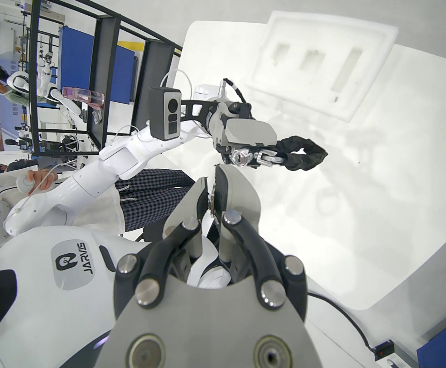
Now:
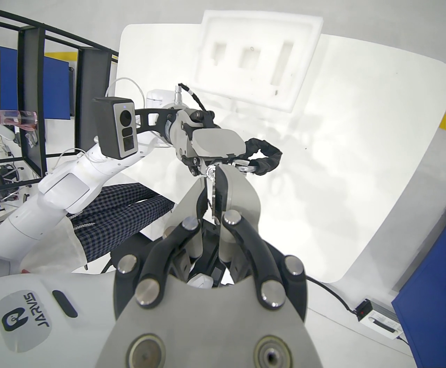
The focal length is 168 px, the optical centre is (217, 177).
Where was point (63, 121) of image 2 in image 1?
[123, 105]
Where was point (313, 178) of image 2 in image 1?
[361, 195]
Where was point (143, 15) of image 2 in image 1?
[207, 12]
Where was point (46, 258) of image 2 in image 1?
[94, 219]
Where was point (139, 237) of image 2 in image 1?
hidden
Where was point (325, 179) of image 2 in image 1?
[375, 199]
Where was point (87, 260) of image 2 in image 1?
[126, 230]
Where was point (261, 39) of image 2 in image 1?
[327, 43]
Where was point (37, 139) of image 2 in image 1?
[101, 117]
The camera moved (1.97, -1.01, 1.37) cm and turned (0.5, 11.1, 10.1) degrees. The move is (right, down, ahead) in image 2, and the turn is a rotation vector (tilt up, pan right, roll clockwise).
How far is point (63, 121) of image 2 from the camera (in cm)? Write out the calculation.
Match in image 1: (123, 105)
Lens distortion: too large to triangulate
Estimated depth ≈ 180.2 cm
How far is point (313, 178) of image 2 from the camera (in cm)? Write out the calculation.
Match in image 1: (361, 195)
Lens distortion: too large to triangulate
Estimated depth ≈ 43.1 cm
